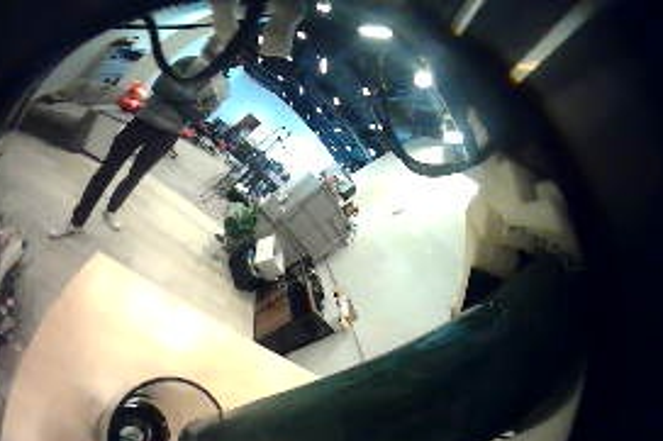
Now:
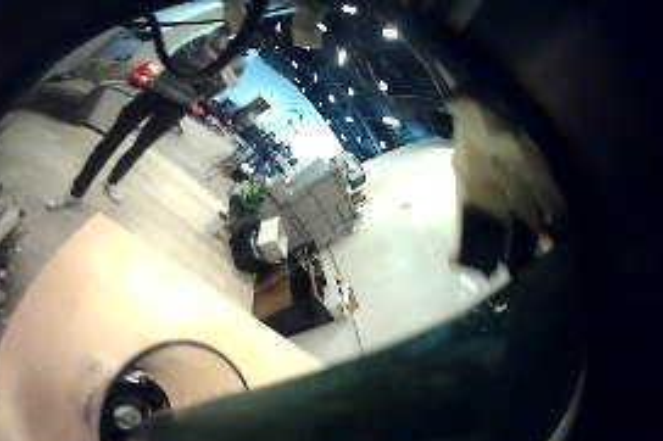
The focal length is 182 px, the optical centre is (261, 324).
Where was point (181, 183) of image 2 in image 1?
[178, 208]
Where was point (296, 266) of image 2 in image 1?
[293, 282]
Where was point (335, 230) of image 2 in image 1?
[330, 243]
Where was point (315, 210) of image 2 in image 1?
[309, 225]
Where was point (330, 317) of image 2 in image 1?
[330, 330]
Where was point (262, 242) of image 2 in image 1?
[259, 261]
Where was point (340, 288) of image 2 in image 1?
[337, 301]
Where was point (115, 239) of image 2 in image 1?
[116, 277]
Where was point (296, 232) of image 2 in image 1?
[292, 248]
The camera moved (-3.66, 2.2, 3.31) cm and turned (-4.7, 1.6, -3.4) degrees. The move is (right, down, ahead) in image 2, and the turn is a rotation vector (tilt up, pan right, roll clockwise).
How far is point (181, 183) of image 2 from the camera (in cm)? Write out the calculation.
Same point in image 1: (178, 208)
Lens distortion: too large to triangulate
Depth ≈ 166.9 cm
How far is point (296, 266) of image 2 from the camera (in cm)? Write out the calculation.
Same point in image 1: (293, 282)
Lens distortion: small
Corrected for the turn = (293, 282) rotated by (4.7, -1.6, 3.4) degrees = (291, 268)
Shift in x = 291 − 296 = -5 px, too small to triangulate
Depth ≈ 178.7 cm
